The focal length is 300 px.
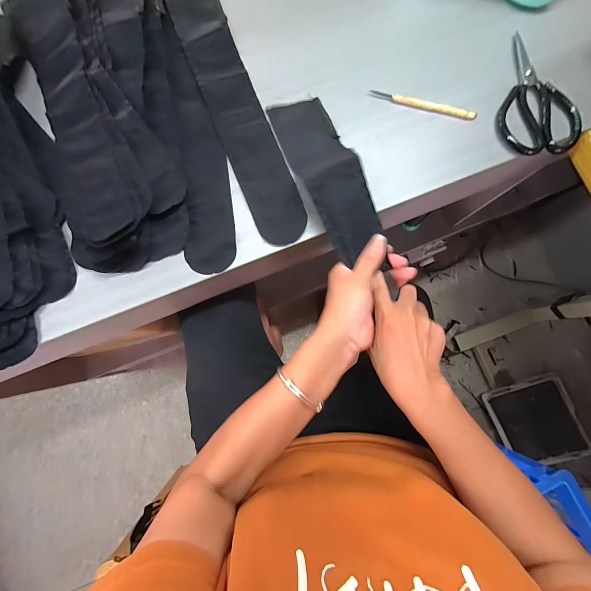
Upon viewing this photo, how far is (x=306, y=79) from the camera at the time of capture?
427 millimetres

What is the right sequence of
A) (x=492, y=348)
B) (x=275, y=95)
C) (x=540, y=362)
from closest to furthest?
1. (x=275, y=95)
2. (x=492, y=348)
3. (x=540, y=362)

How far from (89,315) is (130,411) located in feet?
2.67

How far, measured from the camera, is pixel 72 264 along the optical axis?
36.3 cm

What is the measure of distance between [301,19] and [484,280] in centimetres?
103.4

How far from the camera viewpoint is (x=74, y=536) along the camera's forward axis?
918 mm

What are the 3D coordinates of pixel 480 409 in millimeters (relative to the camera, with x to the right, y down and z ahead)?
(631, 388, 1051)

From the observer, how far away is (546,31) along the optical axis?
0.42 metres

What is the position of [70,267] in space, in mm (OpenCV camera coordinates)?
(-279, -35, 362)

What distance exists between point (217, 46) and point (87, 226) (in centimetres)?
31.1

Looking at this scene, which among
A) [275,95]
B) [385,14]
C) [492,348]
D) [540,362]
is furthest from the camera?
[540,362]

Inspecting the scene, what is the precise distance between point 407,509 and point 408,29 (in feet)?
2.06

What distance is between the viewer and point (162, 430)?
3.397 ft

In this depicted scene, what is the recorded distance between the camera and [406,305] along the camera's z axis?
0.35m

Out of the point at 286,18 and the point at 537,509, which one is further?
the point at 286,18

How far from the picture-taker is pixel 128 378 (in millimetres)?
1043

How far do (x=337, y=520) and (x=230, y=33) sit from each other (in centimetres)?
60.8

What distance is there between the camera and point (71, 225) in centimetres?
35.8

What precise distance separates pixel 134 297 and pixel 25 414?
3.354ft

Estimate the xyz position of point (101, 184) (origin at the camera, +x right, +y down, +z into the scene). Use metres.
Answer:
(-0.233, -0.134, 0.349)

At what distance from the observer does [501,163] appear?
40.7 centimetres

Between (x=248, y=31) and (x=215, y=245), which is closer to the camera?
(x=215, y=245)
